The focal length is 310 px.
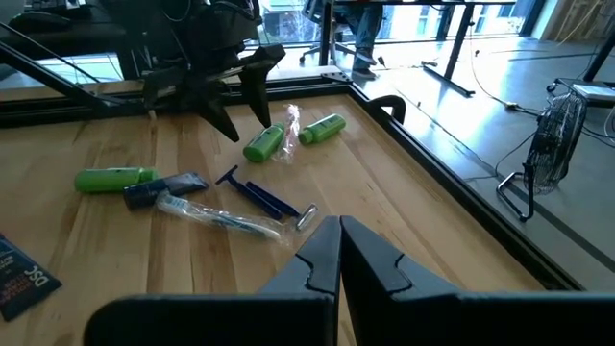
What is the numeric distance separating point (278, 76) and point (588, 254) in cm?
170.2

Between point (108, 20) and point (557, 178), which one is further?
point (557, 178)

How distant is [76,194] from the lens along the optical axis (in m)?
0.415

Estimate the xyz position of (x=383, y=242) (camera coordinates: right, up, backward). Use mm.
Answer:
(19, -19, -82)

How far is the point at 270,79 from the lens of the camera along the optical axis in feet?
2.445

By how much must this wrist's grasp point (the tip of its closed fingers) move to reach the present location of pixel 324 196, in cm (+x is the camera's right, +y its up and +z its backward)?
(0.4, -1.6, -33.3)

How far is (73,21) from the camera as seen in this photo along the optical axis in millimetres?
816

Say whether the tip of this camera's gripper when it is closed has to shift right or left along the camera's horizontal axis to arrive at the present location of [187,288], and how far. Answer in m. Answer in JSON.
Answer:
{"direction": "left", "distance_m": 0.140}

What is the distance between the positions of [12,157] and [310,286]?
619 millimetres

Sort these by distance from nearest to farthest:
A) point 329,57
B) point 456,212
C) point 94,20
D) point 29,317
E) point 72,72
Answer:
point 29,317
point 456,212
point 72,72
point 94,20
point 329,57

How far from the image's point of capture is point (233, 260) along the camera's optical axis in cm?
34.7

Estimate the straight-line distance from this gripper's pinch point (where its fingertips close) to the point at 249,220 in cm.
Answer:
29.8

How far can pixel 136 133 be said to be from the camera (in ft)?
1.790

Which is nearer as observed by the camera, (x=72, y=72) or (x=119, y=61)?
(x=72, y=72)

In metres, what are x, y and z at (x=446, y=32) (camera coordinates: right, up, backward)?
(1.683, 1.780, -3.923)

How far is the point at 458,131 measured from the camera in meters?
2.410

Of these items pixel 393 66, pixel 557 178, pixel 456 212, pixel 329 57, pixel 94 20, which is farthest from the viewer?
pixel 393 66

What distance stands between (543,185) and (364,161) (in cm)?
158.9

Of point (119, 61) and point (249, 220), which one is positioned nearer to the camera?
point (249, 220)

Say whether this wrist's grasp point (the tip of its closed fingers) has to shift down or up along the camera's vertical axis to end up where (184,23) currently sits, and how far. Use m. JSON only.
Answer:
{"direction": "up", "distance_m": 0.184}

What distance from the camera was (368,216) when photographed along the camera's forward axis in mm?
414

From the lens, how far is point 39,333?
275 millimetres

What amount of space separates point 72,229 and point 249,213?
0.209 m

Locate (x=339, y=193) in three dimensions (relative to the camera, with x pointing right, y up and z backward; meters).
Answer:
(0.037, -0.031, -0.448)

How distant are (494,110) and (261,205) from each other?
2924mm

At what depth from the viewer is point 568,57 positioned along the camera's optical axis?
4.089 meters

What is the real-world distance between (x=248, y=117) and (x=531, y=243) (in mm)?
501
